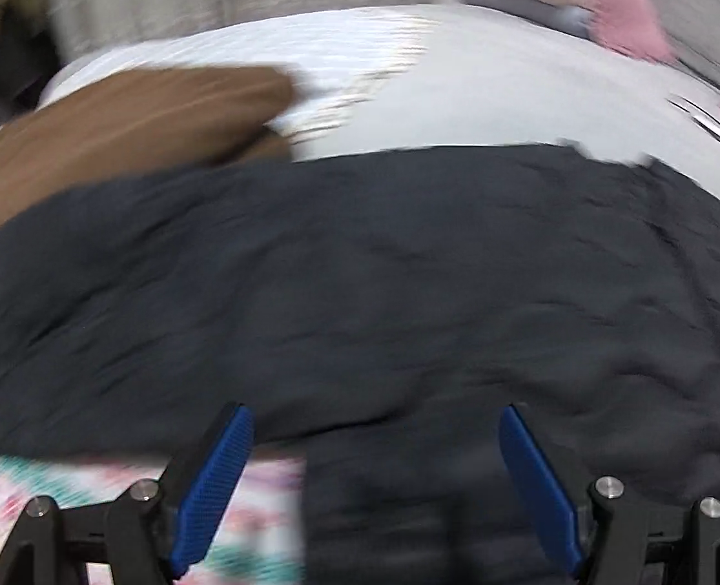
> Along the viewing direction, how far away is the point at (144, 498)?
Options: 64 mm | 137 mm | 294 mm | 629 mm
64 mm
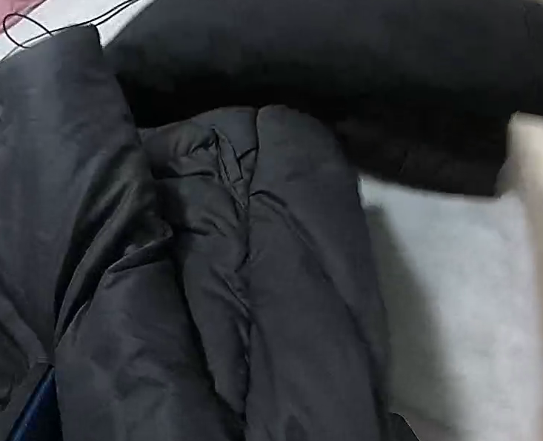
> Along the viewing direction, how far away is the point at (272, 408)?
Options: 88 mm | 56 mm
88 mm
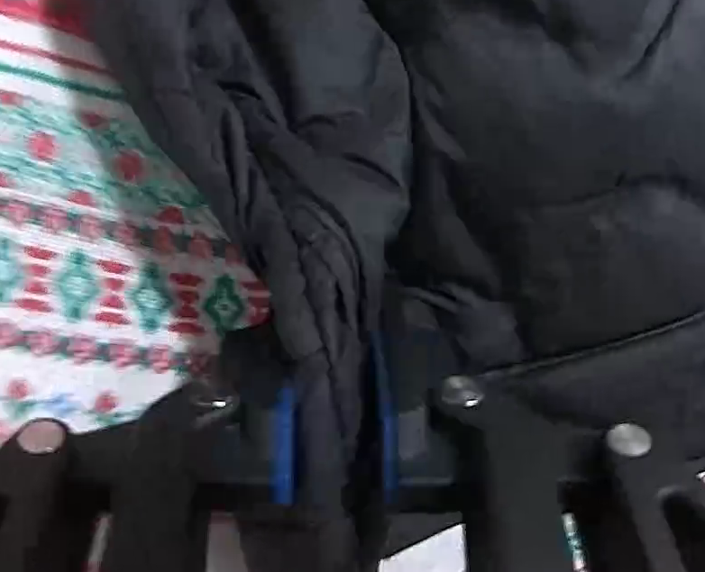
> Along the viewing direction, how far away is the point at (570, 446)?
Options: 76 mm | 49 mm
76 mm
